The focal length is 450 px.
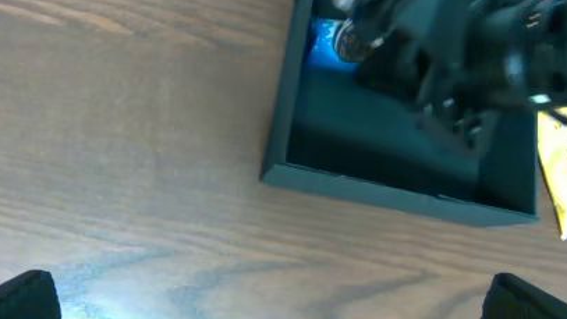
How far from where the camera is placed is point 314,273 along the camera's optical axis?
1.238 ft

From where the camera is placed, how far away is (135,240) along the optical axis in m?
0.357

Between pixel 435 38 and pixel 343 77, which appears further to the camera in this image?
pixel 343 77

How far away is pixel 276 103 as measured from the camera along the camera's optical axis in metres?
0.393

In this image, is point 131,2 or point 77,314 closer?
point 77,314

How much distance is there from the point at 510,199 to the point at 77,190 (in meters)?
0.349

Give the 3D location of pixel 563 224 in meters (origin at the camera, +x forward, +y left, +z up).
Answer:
(0.420, -0.253, -0.059)

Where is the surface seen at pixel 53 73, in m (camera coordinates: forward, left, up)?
(0.370, 0.194, 0.073)

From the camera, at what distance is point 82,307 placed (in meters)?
0.340

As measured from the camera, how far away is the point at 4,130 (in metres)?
0.354

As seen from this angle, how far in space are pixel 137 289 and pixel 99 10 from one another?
0.791ft

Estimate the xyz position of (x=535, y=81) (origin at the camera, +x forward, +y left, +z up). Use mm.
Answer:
(223, -123, 38)

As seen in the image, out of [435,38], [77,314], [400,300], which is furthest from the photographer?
[400,300]

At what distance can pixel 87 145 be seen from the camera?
0.364m

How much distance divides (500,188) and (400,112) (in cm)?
10.7

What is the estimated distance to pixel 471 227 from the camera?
1.348 ft

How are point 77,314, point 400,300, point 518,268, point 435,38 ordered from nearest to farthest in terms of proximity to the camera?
point 435,38
point 77,314
point 400,300
point 518,268

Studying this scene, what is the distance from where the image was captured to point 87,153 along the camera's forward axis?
36.3cm

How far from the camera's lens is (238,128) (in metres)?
0.391

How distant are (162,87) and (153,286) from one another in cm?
16.4

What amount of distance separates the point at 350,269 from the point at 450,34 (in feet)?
0.697

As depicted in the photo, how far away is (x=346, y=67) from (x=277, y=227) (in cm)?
15.6

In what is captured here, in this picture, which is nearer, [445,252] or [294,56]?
[294,56]
